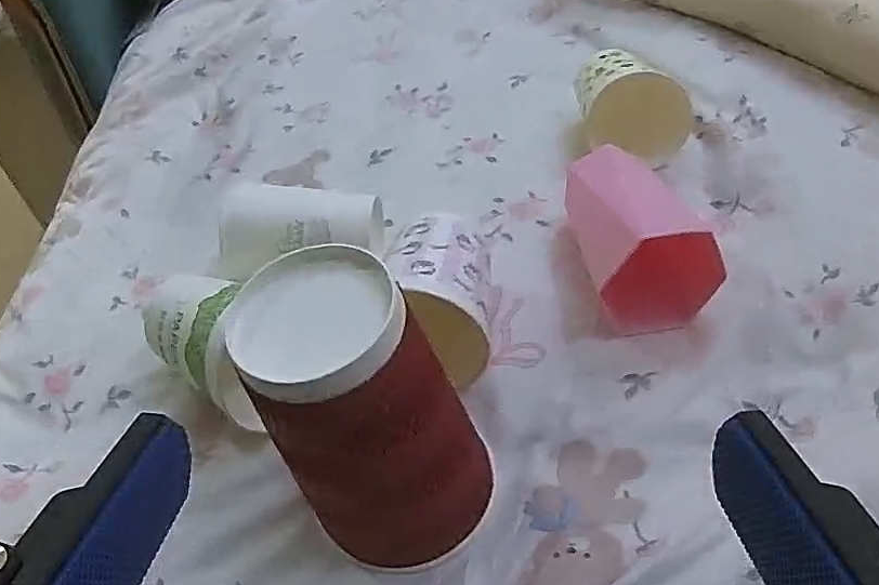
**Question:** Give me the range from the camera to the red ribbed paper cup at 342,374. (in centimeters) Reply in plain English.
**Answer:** Measured from the camera, the red ribbed paper cup at 342,374 is 19.1 centimeters away.

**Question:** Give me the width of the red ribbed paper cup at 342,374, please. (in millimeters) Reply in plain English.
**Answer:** The real-world width of the red ribbed paper cup at 342,374 is close to 62 millimeters.

